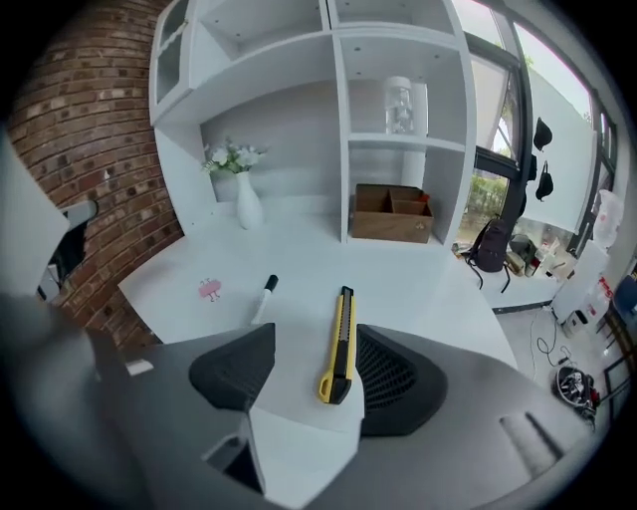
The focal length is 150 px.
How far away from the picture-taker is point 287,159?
1.933 feet

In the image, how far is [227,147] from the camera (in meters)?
0.360

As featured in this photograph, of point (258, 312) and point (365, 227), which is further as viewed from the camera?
point (365, 227)

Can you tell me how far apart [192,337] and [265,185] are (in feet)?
2.221

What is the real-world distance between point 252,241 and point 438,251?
1.723 feet

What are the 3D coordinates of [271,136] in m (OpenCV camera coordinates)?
(-0.199, -0.498, 0.542)

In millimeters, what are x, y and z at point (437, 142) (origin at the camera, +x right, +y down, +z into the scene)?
(243, -221, 214)

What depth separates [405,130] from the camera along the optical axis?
0.245 metres

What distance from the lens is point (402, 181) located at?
538 mm

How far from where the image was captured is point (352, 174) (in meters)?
0.573

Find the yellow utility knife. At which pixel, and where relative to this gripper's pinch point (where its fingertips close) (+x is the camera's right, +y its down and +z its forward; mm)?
(340, 344), offset (35, 58, 57)

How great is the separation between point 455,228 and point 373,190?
24.0cm

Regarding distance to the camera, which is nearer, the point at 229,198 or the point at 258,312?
the point at 258,312

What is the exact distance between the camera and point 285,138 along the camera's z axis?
53.9cm

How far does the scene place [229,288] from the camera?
0.899 feet

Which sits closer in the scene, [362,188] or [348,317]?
[348,317]

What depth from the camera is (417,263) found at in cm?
29.5

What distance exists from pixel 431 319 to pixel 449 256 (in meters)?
0.216
